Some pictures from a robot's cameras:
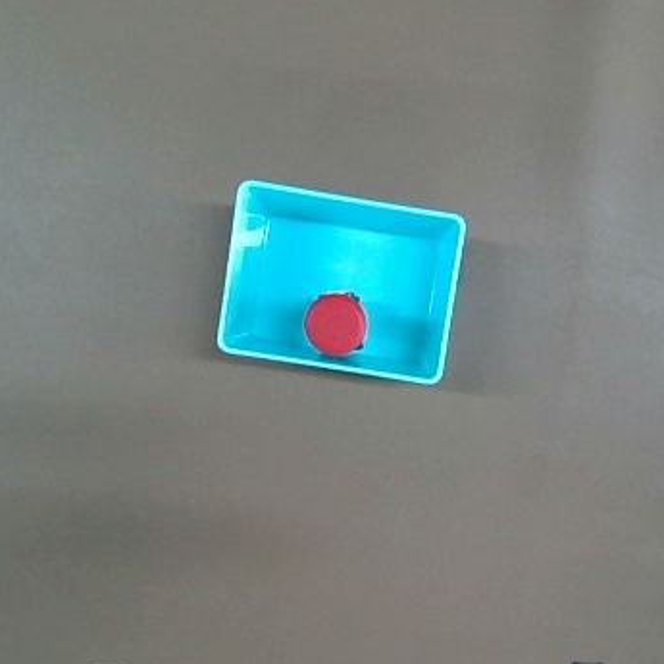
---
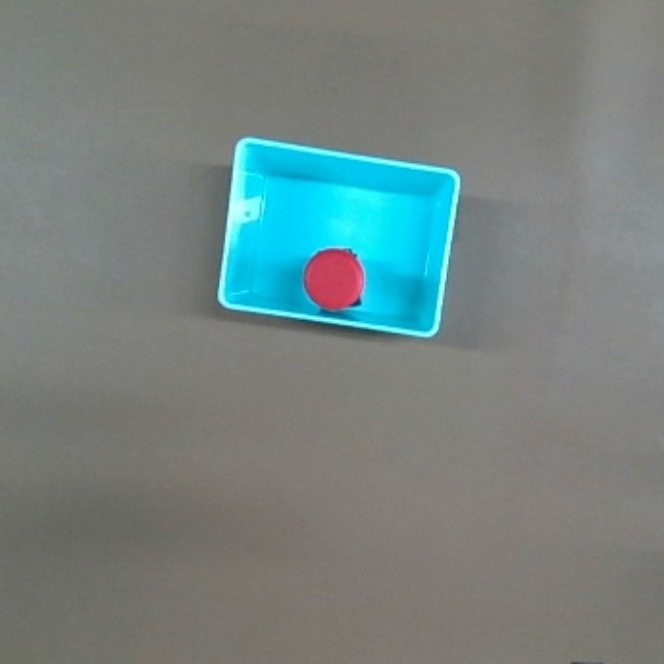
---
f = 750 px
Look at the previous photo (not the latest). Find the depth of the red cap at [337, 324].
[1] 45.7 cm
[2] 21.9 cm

[1]

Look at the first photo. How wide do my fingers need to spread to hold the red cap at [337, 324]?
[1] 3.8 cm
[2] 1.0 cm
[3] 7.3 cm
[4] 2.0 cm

[1]

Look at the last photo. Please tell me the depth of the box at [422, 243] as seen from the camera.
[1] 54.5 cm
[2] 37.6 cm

[1]

